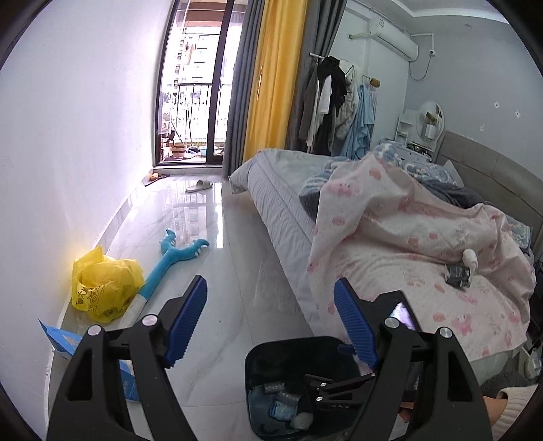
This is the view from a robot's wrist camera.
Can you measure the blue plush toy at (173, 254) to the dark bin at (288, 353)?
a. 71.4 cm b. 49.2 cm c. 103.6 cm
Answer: a
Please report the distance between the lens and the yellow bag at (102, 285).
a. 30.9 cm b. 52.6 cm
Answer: b
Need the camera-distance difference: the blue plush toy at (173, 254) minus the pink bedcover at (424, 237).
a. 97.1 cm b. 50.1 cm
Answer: b
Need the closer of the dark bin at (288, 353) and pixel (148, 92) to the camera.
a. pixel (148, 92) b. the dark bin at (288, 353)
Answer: b
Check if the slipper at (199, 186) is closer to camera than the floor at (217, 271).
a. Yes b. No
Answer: b
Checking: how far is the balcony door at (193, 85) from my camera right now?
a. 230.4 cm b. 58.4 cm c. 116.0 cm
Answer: a
